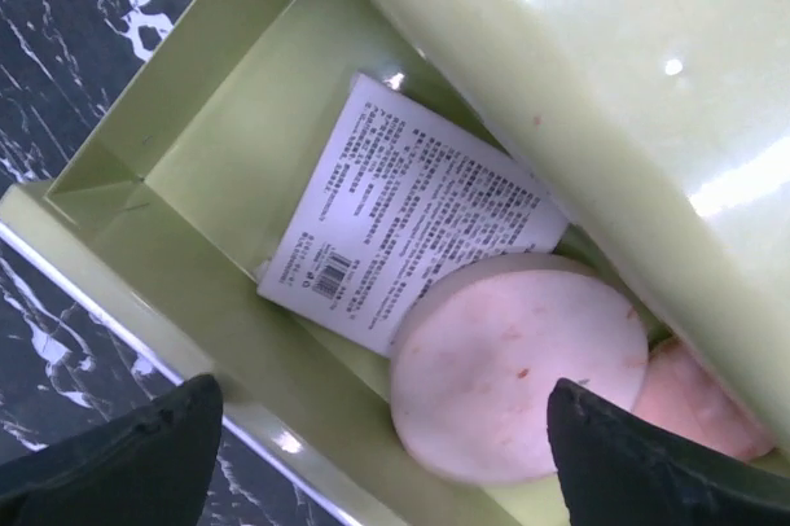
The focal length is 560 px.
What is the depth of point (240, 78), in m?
0.18
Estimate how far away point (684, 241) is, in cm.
9.3
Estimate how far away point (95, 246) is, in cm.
14.6
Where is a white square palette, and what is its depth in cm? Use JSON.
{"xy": [409, 214], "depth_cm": 17.5}
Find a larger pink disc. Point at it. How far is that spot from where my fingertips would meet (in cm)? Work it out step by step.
Where the fingertips would meet: pixel (382, 383), depth ≈ 14.9 cm
Larger pink disc: pixel (519, 362), depth ≈ 17.7 cm
Forward = object depth − fingertip depth = 17.7 − 14.9 = 2.8 cm
Right of the fingertips ≈ 4.3 cm
Down from the fingertips ≈ -0.3 cm
Total distance = √(forward² + right² + down²) = √(2.8² + 4.3² + (-0.3)²) = 5.1 cm
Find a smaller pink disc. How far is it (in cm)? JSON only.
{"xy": [702, 403], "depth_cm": 19.4}
